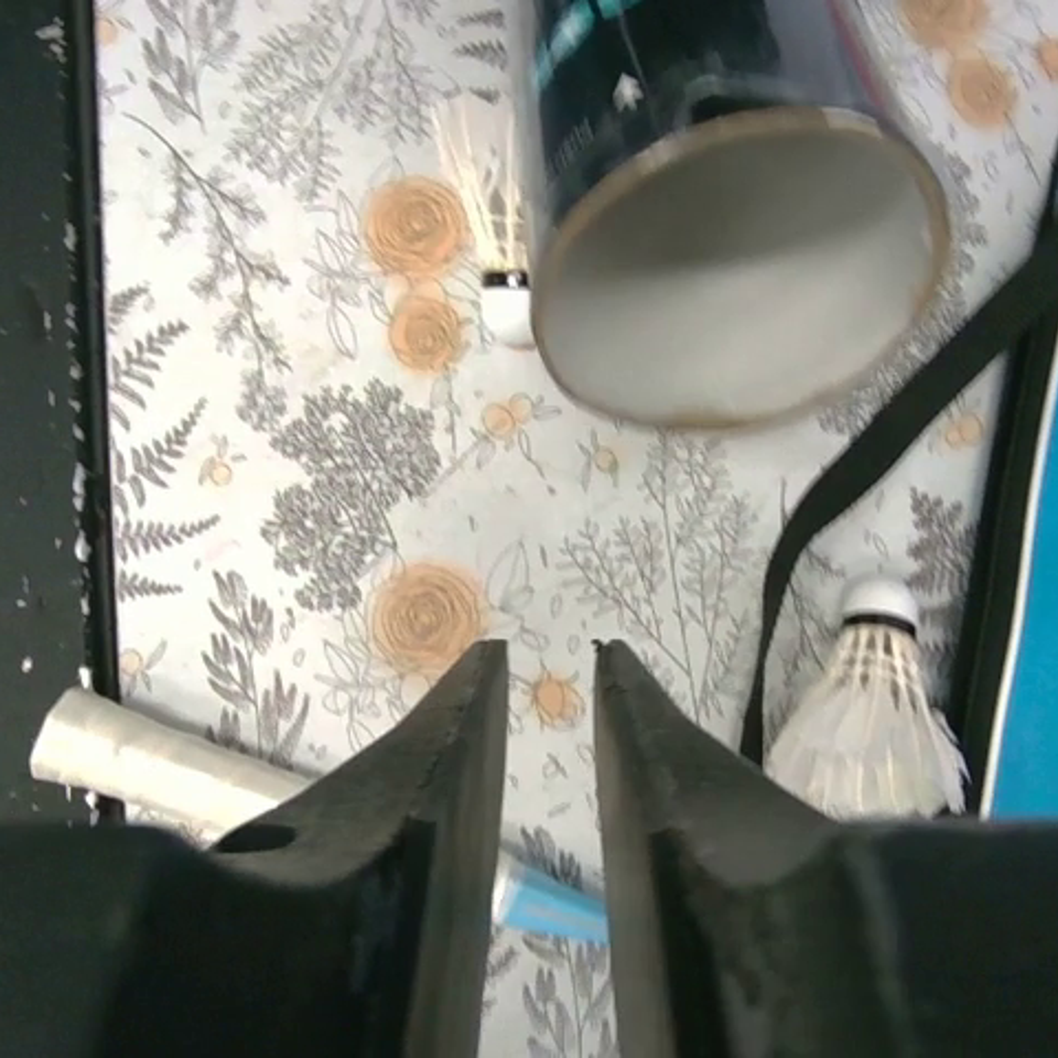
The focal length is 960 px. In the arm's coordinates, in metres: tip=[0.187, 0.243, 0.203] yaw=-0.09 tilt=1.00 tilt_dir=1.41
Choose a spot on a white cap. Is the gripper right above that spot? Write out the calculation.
White cap: pixel (878, 596)
Where the gripper would land: (497, 655)
Gap right in the picture ≈ 0.136 m
Gap up in the picture ≈ 0.020 m
Picture right, in the arm's axes = (cos(yaw), sin(yaw)) = (cos(-0.09), sin(-0.09)) = (0.996, -0.090)
Picture up, in the arm's axes = (-sin(yaw), cos(yaw)) = (0.090, 0.996)
Move = gap right × picture right + gap up × picture up = 0.136 × (0.996, -0.090) + 0.020 × (0.090, 0.996) = (0.137, 0.008) m
Target = tip + move = (0.187, 0.243) + (0.137, 0.008) = (0.324, 0.251) m
Length of the move = √(0.137² + 0.008²) = 0.137 m
Lined up (within 0.02 m)? 0.137 ≥ 0.02, so no
